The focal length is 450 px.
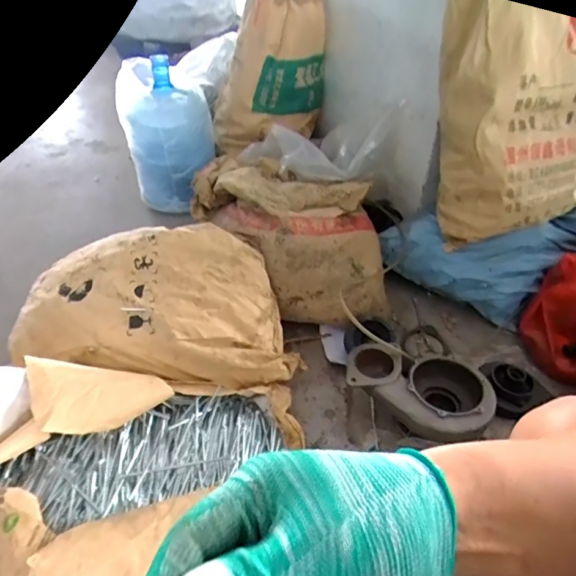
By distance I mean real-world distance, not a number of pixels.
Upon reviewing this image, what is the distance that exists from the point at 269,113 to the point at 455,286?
0.806 meters

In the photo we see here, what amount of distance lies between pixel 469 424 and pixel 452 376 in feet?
0.379

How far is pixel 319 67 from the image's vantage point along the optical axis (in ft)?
4.681

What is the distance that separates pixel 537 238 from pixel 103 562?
3.608 feet

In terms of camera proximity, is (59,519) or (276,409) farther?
(276,409)

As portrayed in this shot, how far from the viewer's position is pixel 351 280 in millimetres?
1064

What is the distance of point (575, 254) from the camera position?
1.133m

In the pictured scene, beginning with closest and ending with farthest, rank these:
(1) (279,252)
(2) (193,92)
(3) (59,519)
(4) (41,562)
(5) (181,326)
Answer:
(4) (41,562)
(3) (59,519)
(5) (181,326)
(1) (279,252)
(2) (193,92)

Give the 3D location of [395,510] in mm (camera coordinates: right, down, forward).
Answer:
(46, 96, 193)

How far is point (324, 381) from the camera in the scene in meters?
1.025

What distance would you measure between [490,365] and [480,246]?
29.0 centimetres

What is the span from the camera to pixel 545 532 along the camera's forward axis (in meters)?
0.230

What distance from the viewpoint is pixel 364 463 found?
214 mm

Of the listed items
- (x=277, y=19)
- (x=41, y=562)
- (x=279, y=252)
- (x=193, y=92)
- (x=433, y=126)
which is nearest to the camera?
(x=41, y=562)

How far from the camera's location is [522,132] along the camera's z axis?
97.3 cm

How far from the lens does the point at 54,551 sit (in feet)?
2.026

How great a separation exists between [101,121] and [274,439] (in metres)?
1.935

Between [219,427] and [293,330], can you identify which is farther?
[293,330]

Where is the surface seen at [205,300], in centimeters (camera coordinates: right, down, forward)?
(-16.8, 2.5, 90.8)

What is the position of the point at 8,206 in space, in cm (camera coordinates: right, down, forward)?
(-96.7, -28.3, 155.0)

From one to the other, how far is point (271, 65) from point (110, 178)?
75.1 cm

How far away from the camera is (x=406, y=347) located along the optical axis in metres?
1.108

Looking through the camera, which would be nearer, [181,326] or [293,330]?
[181,326]
